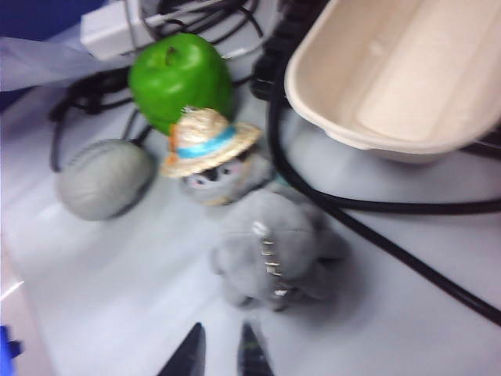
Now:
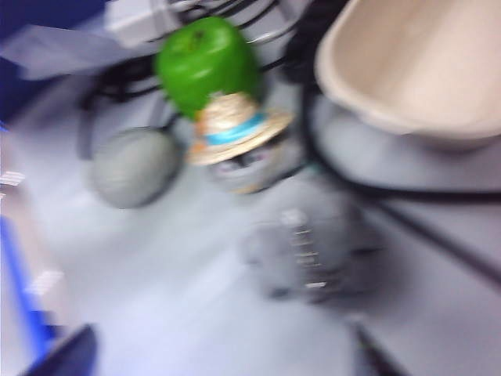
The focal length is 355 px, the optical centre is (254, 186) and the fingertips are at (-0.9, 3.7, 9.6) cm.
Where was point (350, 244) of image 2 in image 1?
[312, 254]
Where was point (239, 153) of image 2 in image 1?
[210, 167]
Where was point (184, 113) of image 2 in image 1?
[156, 126]
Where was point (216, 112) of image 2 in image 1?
[189, 126]
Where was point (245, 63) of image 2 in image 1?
[218, 78]
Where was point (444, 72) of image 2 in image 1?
[402, 91]
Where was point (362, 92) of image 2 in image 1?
[325, 108]
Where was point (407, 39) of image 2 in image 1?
[370, 57]
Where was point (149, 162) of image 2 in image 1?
[121, 174]
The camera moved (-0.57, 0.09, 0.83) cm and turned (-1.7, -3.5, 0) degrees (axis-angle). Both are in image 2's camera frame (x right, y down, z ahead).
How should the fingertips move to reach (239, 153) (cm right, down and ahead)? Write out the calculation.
Match in image 1: (210, 167)
Lens distortion: small
Corrected for the turn = (210, 167) rotated by (1.7, 3.5, 0) degrees = (232, 157)
Disparity in x = 232 - 239 = -7 px, too small to triangulate
Estimated depth ~ 20.7 cm
Right of the camera = (x - centre x) * depth / focal length = (239 - 254) * 20.7 / 355 = -0.9 cm
Down from the camera = (y - centre y) * depth / focal length = (153 - 186) * 20.7 / 355 = -1.9 cm
Offset = (right, down, depth) - fingertips = (-0.9, -1.9, 20.7) - (-0.9, 3.7, 9.6) = (0.0, -5.6, 11.1) cm
If I closed now, would that point be between the fingertips? no
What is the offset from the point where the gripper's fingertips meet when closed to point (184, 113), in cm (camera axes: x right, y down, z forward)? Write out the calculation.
Match in image 1: (156, 126)
Lens distortion: small
Corrected for the turn = (156, 126) rotated by (1.7, 3.5, 0) degrees = (179, 116)
Disparity in x = 179 - 184 = -5 px, too small to triangulate
Estimated depth ~ 27.2 cm
Right of the camera = (x - centre x) * depth / focal length = (184 - 254) * 27.2 / 355 = -5.4 cm
Down from the camera = (y - centre y) * depth / focal length = (113 - 186) * 27.2 / 355 = -5.6 cm
Offset = (right, down, depth) - fingertips = (-5.4, -5.6, 27.2) - (-0.9, 3.7, 9.6) = (-4.5, -9.3, 17.6) cm
If I closed now, would that point be between the fingertips? no
